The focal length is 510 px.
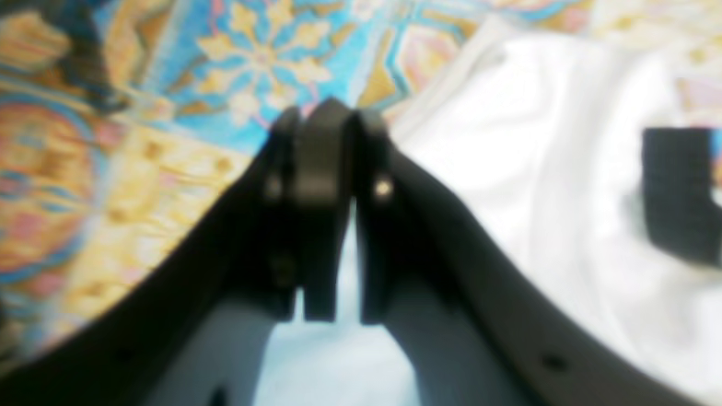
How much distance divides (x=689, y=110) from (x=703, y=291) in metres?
0.07

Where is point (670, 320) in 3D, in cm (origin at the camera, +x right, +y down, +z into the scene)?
(11.9, 4.5, 20.3)

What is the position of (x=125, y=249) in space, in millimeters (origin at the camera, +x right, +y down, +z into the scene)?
(-99, 19, 207)

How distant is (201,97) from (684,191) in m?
0.20

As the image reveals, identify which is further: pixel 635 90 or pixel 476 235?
pixel 635 90

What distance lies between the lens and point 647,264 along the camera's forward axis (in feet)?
0.67

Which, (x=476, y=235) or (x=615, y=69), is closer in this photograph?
(x=476, y=235)

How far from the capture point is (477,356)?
2.57 inches

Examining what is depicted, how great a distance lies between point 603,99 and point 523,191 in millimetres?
49

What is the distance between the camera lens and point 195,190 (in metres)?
0.21

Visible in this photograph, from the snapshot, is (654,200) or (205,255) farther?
(654,200)

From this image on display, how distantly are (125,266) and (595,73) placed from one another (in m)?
0.21

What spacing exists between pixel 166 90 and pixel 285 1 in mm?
63

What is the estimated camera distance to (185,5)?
0.21 meters

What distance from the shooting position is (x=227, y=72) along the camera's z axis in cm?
20.7

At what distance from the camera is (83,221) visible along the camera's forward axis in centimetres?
20.8

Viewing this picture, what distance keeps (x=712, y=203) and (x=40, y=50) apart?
282 mm

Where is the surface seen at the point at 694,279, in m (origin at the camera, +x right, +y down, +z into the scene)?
(0.129, 0.029, 0.203)

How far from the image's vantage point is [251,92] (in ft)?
0.68

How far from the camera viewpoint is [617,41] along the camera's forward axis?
0.674 ft

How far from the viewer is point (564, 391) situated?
0.05 meters
